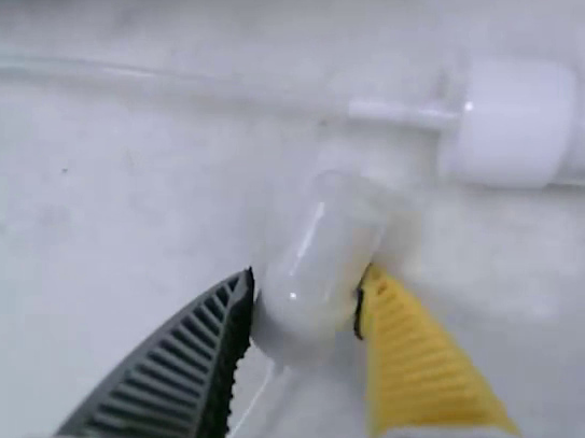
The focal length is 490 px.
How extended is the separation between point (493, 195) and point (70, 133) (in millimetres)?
99

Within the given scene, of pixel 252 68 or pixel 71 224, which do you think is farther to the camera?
pixel 71 224

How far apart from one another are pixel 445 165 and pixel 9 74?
0.102 m

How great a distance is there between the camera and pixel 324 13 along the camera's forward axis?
9.1 cm

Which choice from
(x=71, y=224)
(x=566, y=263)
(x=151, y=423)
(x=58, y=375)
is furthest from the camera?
(x=58, y=375)

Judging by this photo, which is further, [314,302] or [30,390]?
[30,390]

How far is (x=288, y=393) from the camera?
0.474ft

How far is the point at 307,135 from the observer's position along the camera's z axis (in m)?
0.105

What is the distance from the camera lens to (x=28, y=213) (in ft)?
0.444

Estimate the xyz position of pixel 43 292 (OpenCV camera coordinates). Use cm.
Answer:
(-7.5, 2.2, 15.0)

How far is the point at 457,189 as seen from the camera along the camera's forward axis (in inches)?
4.02

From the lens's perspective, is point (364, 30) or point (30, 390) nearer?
point (364, 30)

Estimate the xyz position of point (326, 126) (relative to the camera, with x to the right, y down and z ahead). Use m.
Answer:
(0.007, -0.020, 0.103)

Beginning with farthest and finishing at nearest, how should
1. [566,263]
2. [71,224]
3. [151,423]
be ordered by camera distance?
1. [71,224]
2. [566,263]
3. [151,423]

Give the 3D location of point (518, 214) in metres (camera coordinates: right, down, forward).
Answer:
(0.047, -0.001, 0.101)

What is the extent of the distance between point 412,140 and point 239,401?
9.9 cm

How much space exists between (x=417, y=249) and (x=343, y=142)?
30mm

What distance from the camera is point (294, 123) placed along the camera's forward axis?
10.4 centimetres

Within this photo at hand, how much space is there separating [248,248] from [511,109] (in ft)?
0.221

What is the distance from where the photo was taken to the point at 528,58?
8.7 centimetres

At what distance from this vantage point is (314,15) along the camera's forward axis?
92 mm

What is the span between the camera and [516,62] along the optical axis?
0.288 feet

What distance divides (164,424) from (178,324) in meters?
0.025
